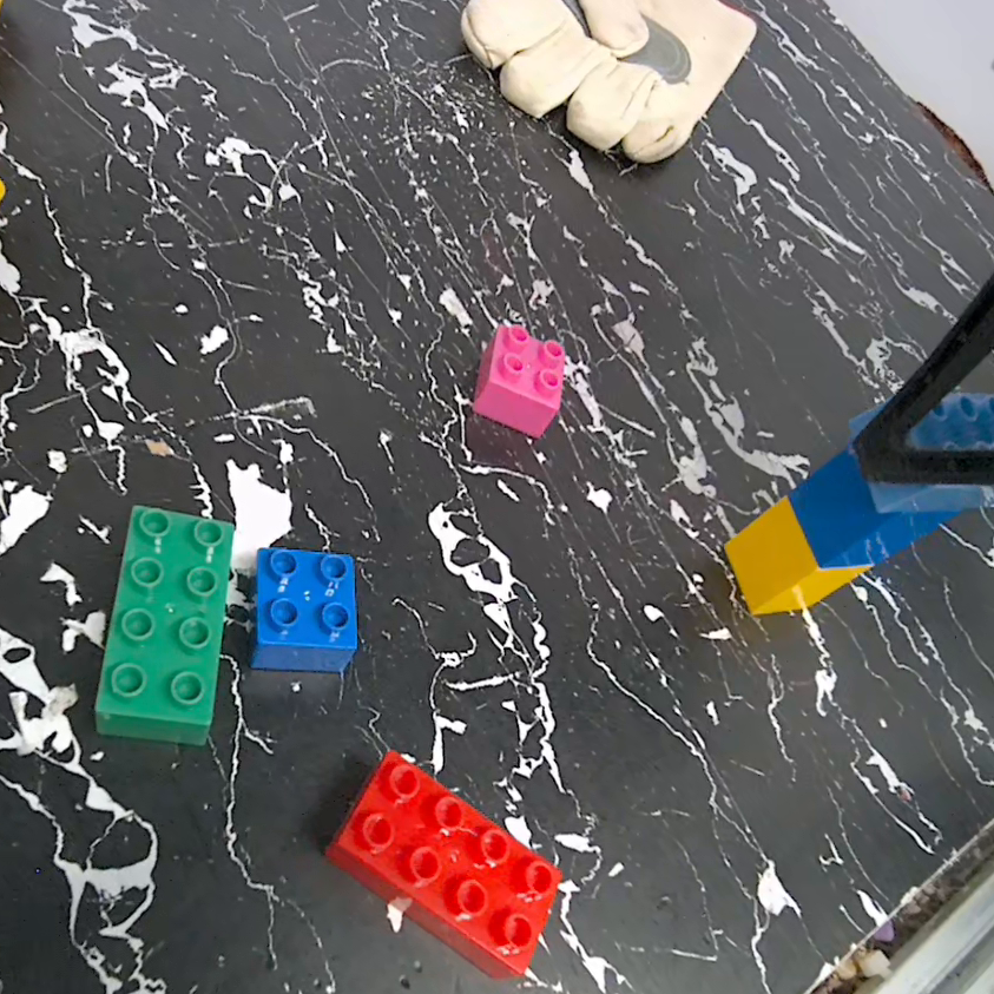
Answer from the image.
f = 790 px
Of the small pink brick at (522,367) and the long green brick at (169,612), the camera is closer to the long green brick.
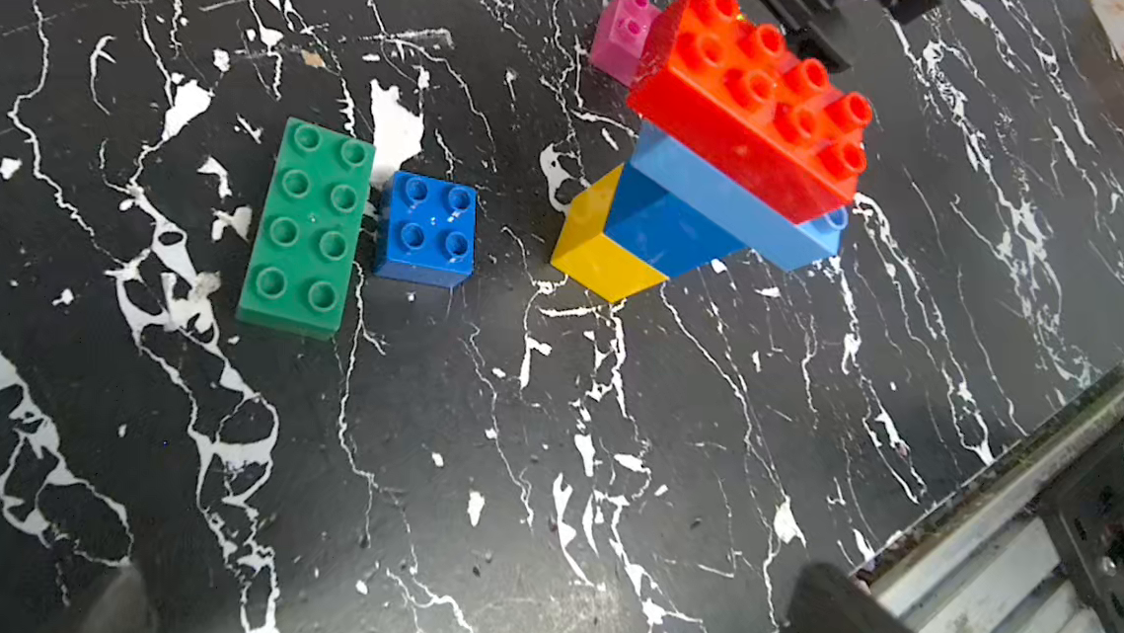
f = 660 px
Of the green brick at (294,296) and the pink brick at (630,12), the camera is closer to the green brick.
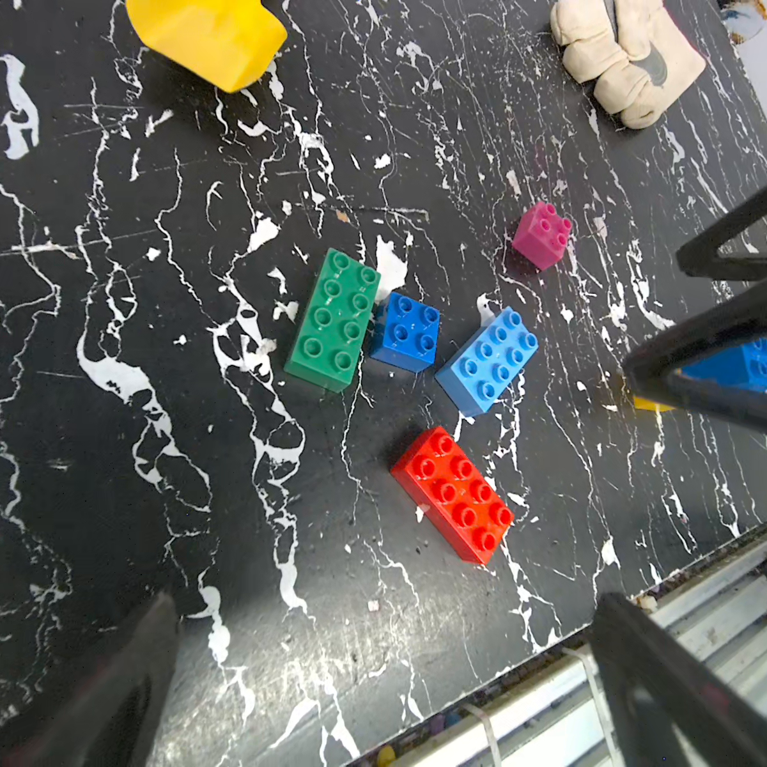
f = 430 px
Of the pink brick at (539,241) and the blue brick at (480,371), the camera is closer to the blue brick.
